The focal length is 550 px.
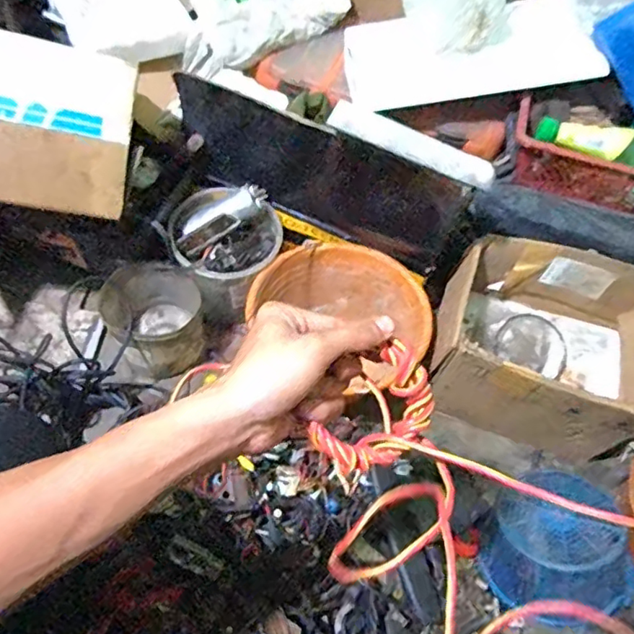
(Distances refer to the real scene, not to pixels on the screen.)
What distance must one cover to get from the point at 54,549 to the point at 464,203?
758mm

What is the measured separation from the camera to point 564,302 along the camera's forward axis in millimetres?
895

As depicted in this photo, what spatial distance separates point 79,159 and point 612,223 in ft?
2.409

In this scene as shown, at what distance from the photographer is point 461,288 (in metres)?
0.795

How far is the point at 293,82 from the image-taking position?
0.874 metres

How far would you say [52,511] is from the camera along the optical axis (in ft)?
0.992

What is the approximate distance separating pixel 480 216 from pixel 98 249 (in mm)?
610

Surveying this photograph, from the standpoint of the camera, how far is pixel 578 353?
0.906 metres

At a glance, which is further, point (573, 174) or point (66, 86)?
point (573, 174)

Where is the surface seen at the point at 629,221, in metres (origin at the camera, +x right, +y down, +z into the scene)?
(0.435, -0.134, 0.830)

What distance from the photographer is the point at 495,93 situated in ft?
2.658

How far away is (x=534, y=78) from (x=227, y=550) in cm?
75.8

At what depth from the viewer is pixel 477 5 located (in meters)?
0.730

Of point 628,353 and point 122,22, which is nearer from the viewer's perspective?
point 628,353

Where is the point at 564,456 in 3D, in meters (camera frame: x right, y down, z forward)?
(0.374, 0.214, 0.881)

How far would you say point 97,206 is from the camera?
0.687m

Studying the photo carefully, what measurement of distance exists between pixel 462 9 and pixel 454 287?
363 mm

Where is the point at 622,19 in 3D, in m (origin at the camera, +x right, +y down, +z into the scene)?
(0.375, -0.368, 0.739)

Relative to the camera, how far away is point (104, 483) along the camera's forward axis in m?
0.311

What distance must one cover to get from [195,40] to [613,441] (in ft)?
2.804

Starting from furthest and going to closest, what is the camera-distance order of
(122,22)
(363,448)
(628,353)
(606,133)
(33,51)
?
(122,22)
(628,353)
(606,133)
(33,51)
(363,448)

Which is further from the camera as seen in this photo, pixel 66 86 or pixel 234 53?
pixel 234 53

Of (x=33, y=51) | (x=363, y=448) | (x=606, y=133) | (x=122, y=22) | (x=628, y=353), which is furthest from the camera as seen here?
(x=122, y=22)
